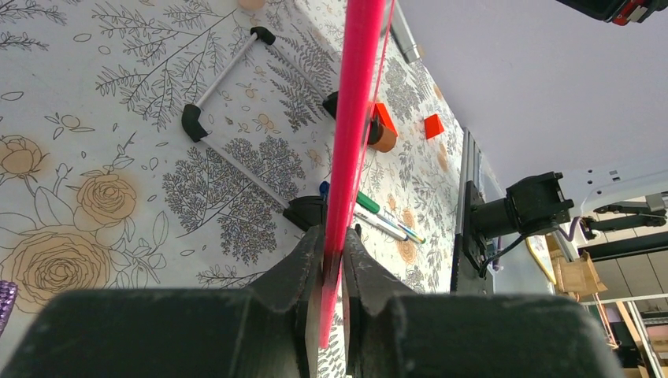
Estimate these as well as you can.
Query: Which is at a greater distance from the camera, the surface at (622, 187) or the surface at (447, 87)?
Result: The more distant is the surface at (447, 87).
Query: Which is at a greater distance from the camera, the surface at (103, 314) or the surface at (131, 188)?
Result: The more distant is the surface at (131, 188).
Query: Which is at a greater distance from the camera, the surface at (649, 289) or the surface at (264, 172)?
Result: The more distant is the surface at (649, 289).
